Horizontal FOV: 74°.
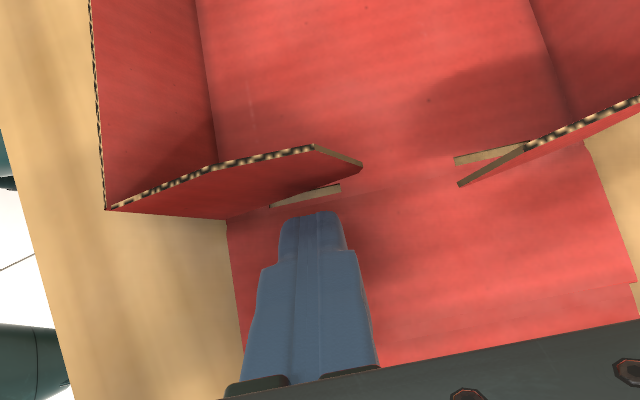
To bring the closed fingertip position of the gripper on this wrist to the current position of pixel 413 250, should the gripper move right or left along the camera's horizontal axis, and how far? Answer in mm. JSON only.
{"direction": "right", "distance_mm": 37}

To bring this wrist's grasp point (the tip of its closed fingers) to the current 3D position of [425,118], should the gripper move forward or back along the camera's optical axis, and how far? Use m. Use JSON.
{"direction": "forward", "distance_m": 0.020}

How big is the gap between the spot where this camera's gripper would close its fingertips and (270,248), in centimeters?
2.5

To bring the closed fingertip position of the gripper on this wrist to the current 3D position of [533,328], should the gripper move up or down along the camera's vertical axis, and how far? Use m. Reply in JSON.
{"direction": "down", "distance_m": 0.032}

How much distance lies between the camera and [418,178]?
0.550 feet

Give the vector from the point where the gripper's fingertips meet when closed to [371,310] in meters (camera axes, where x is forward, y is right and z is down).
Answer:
(0.007, 0.021, 0.027)

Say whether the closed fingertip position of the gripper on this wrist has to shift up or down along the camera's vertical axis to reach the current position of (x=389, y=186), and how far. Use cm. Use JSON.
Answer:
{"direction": "up", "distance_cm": 1.9}

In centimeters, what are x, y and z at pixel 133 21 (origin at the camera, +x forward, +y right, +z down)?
(16.3, -7.1, -6.8)

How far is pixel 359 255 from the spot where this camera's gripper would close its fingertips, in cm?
2.2

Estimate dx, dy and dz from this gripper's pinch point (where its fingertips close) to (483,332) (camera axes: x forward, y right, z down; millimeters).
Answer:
(0, 60, 34)

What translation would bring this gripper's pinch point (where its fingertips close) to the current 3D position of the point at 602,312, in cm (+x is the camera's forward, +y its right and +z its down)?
(-0.3, 10.0, 2.6)

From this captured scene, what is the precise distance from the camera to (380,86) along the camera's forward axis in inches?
7.00

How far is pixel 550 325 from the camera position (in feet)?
0.492

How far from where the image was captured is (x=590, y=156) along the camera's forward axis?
0.528 ft

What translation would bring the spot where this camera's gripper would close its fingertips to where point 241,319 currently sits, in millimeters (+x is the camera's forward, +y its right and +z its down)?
(12, -29, 32)

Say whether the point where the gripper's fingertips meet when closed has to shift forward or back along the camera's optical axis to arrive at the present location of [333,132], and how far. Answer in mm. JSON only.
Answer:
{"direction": "forward", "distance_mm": 24}

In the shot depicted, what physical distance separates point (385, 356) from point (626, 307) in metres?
0.085

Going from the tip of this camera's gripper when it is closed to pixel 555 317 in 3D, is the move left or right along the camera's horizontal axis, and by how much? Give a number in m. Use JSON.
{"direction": "right", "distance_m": 0.085}
